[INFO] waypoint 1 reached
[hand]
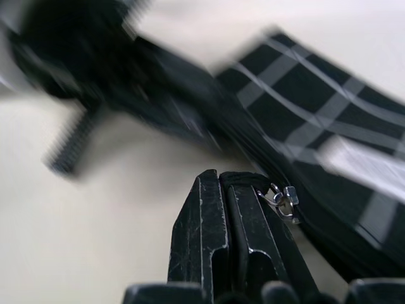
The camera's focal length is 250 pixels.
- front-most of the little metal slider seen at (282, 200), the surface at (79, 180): little metal slider seen at (282, 200)
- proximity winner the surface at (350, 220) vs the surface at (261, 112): surface at (350, 220)
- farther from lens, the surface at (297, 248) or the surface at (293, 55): surface at (293, 55)
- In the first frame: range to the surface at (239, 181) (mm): 84
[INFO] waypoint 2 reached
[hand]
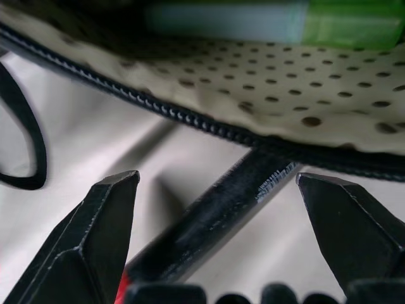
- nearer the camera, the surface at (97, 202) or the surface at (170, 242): surface at (97, 202)
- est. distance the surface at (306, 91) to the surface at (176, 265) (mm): 78
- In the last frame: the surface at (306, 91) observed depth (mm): 91
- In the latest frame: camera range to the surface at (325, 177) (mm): 88
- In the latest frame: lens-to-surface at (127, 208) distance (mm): 91
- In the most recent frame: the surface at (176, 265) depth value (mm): 88
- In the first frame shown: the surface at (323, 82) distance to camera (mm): 159
